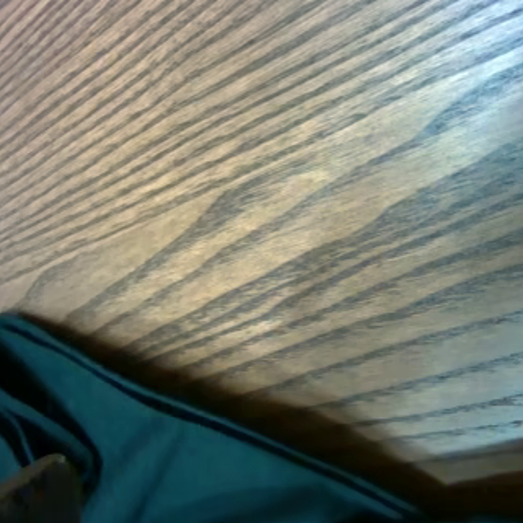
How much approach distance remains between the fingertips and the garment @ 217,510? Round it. About 3 inches, forward only.
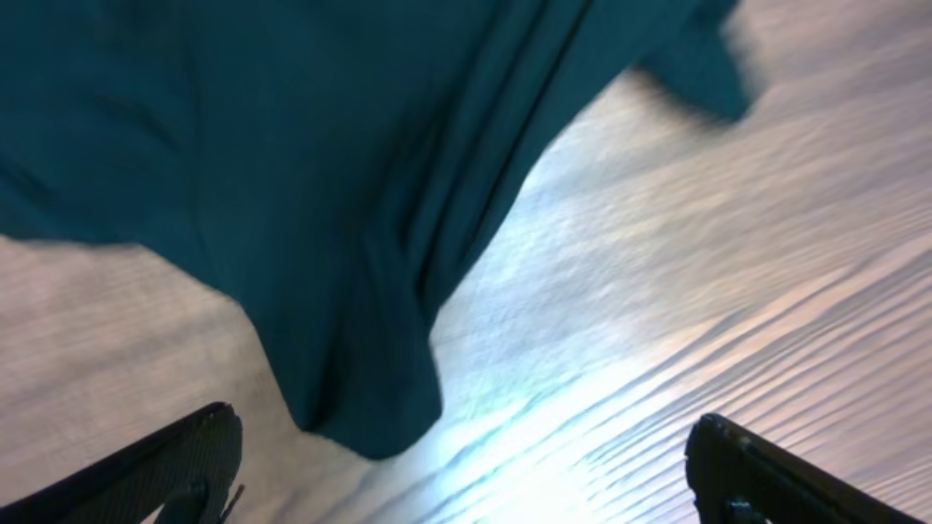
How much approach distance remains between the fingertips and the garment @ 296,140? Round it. About 5 inches, forward only.
